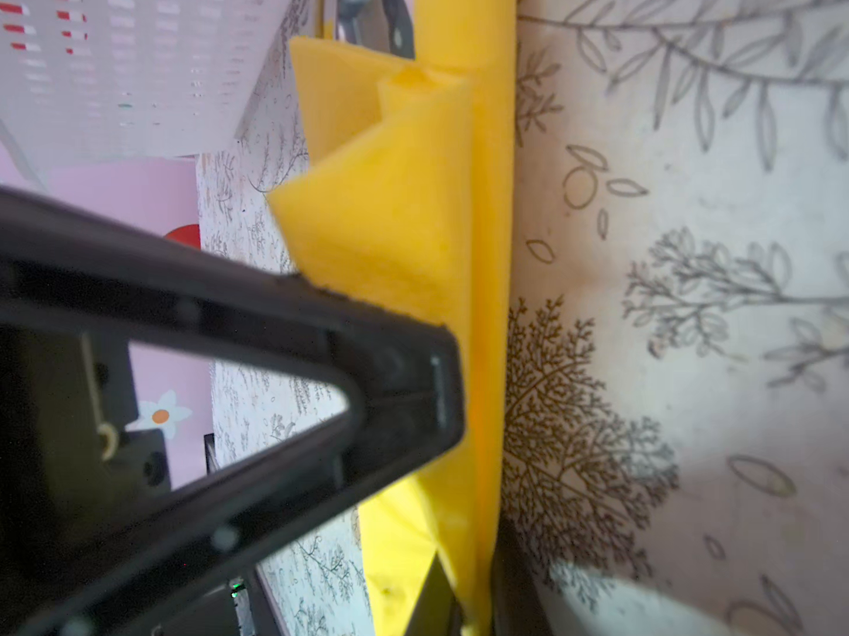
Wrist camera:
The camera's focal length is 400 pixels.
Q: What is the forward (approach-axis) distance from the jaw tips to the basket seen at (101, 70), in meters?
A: approximately 0.148 m
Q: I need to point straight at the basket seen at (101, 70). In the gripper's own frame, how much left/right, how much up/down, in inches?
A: left 6.7 in, up 4.0 in
